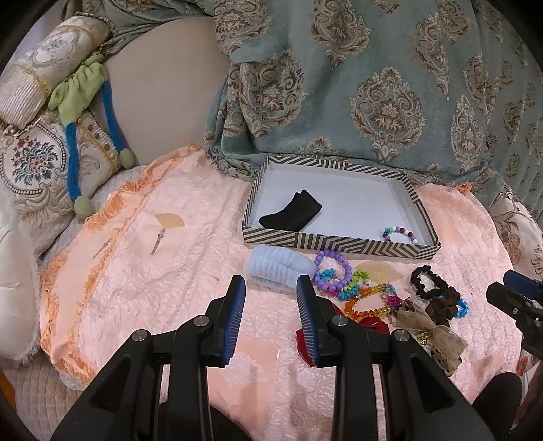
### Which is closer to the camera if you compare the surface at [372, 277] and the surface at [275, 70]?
the surface at [372, 277]

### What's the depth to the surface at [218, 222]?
34.3 centimeters

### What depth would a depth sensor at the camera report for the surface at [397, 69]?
34.6 centimeters

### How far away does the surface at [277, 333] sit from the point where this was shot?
21.5 centimeters

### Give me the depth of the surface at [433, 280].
24.9 centimeters

